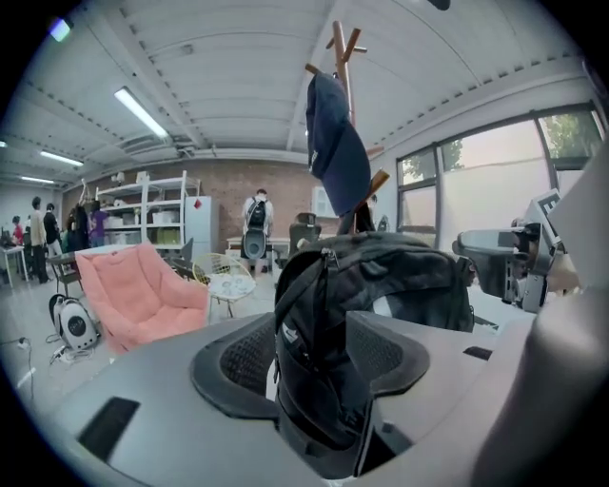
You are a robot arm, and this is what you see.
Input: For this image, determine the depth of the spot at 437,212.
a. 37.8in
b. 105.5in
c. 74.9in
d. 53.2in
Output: c.
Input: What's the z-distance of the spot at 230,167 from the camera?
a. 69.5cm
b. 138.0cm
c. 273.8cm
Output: c.
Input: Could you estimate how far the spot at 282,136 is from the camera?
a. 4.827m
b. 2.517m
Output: b.
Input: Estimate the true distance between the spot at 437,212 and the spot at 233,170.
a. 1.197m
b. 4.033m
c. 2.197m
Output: b.
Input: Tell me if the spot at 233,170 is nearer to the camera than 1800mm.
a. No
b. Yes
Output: a.
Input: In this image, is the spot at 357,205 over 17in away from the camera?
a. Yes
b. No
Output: b.
